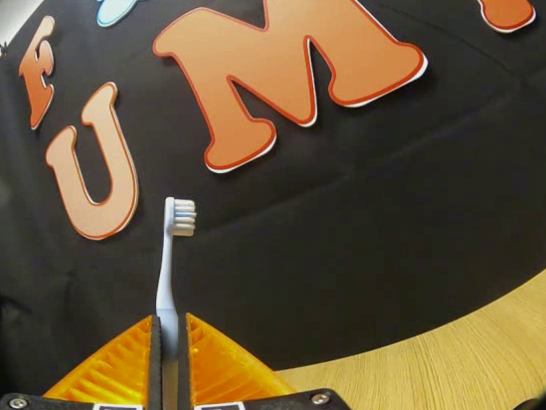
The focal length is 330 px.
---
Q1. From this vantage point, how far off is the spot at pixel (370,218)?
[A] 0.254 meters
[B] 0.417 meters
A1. B

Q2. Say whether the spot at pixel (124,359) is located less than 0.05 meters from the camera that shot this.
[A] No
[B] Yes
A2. A

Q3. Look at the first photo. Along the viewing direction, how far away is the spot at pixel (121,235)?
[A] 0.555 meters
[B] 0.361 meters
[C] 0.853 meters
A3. A

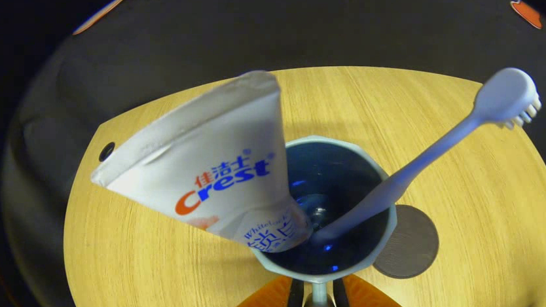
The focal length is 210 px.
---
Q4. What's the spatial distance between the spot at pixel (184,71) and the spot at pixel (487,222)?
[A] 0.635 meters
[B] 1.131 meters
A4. A

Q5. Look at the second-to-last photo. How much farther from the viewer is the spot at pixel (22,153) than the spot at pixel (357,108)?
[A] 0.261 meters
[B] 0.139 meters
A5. A

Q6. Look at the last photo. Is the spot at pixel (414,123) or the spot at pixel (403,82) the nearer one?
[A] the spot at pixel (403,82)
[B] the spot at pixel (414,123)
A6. B

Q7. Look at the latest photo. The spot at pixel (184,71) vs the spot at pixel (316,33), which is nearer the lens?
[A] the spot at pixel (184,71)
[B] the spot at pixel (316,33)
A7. B

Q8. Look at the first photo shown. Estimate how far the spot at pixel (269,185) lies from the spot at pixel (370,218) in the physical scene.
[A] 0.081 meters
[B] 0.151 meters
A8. B

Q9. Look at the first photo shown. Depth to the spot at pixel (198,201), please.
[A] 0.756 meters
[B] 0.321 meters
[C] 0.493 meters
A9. C

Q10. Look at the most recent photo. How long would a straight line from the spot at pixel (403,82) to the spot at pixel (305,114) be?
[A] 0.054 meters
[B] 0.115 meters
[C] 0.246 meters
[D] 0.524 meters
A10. C

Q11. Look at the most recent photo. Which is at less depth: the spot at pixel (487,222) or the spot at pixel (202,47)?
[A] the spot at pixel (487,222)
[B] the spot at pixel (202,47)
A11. A

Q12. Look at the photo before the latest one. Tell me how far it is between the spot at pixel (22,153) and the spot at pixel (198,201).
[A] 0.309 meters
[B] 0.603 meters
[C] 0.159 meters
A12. B

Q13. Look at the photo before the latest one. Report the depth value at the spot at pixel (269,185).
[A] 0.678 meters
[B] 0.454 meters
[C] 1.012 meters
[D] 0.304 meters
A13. B

